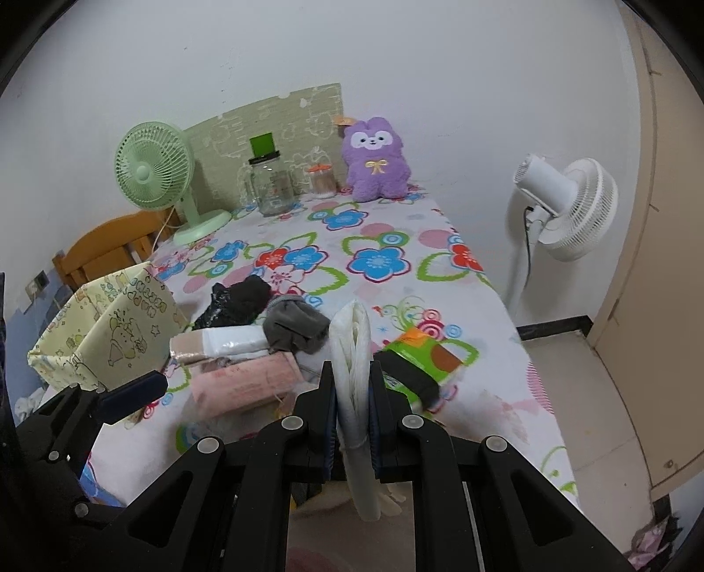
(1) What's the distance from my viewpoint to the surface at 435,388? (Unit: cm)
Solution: 17.1 centimetres.
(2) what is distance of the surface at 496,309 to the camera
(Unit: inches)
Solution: 9.6 inches.
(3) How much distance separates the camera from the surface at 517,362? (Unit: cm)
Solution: 19.2 centimetres.
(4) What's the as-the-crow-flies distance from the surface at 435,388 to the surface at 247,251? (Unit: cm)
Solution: 39.2 centimetres.
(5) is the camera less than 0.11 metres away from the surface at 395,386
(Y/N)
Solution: N.
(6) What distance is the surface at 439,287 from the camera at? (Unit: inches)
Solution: 11.3 inches.
